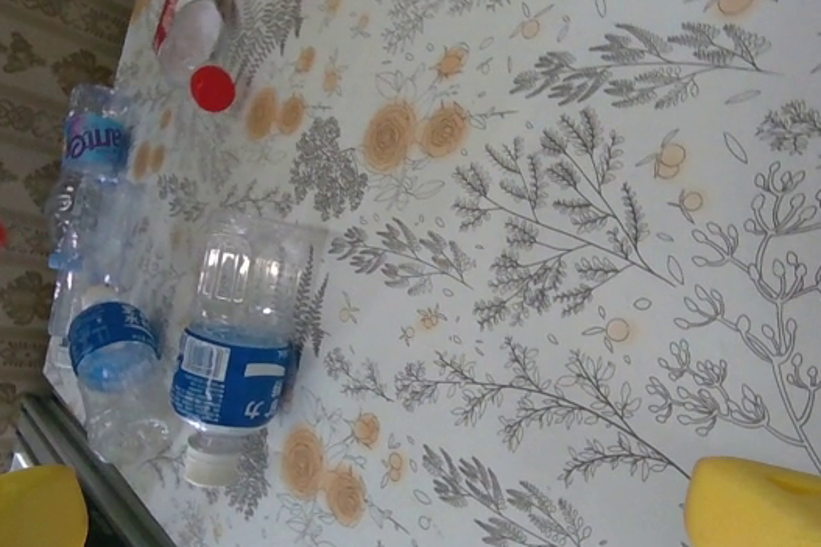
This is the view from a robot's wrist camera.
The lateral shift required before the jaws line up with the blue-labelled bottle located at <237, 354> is 8 centimetres left.
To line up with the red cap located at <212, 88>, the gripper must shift left.
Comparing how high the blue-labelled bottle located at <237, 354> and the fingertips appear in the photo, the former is higher.
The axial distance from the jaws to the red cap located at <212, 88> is 40 centimetres.
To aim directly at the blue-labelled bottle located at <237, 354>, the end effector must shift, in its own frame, down.
